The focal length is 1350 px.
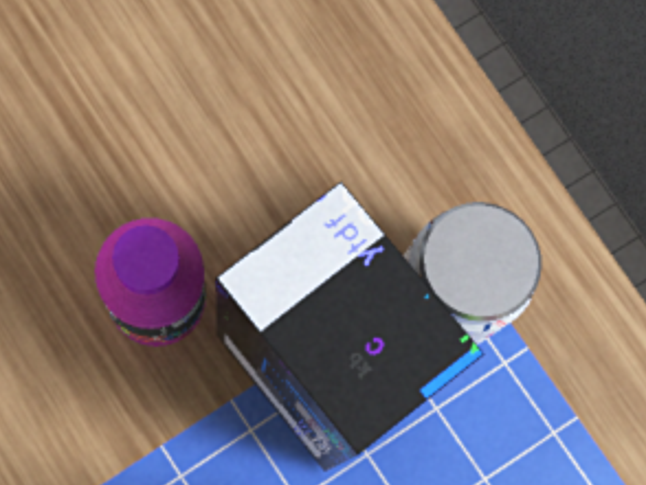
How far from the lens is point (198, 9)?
75.0 cm

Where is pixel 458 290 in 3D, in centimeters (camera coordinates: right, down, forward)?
(6.1, 2.2, 62.3)

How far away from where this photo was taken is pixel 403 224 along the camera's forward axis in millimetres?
734

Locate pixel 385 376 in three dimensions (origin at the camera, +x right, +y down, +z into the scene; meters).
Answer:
(0.025, 0.053, 0.541)

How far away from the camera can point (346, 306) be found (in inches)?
21.47

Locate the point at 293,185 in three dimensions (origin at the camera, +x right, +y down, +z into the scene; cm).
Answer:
(-1.6, -3.1, 73.4)

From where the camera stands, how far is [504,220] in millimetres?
632

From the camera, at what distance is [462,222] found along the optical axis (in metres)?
0.630

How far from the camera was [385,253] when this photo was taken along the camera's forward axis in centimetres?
55.1

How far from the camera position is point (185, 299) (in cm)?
63.3

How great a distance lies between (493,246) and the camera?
0.629 m

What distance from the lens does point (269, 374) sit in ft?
2.016
